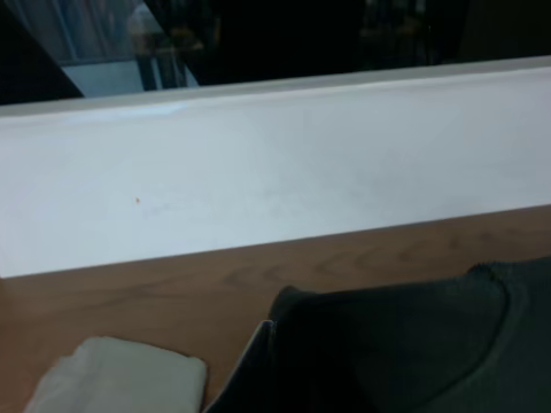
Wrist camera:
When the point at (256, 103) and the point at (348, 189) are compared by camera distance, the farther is the point at (348, 189).
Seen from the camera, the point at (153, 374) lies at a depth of 0.590 meters.
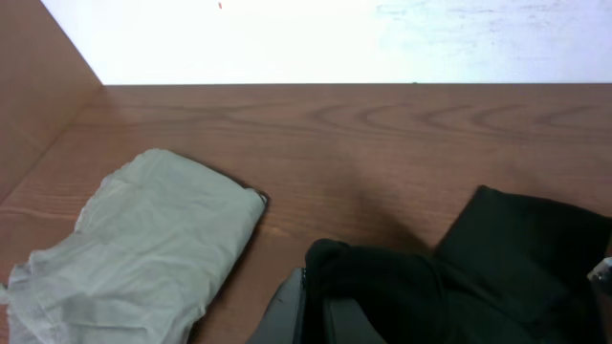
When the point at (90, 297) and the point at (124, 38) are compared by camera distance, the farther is the point at (124, 38).
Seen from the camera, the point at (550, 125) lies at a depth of 0.517 meters.
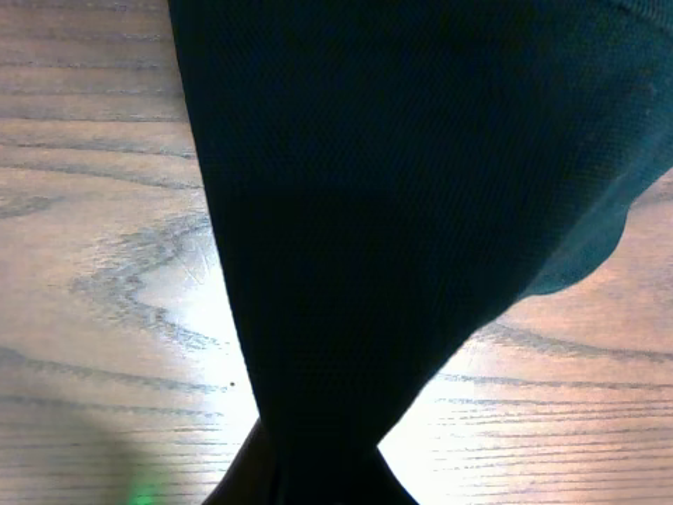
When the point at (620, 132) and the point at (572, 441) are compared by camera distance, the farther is the point at (572, 441).
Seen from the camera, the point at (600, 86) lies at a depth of 0.137 meters.
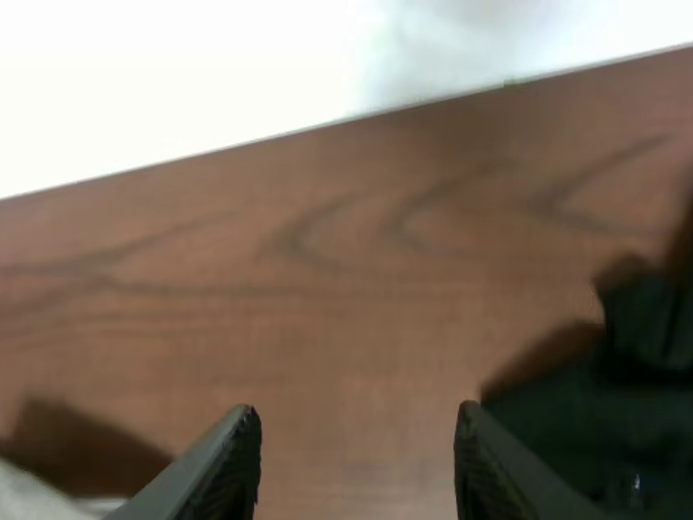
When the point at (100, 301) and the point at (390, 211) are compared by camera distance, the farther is the point at (100, 301).
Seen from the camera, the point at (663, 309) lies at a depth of 0.287 meters.
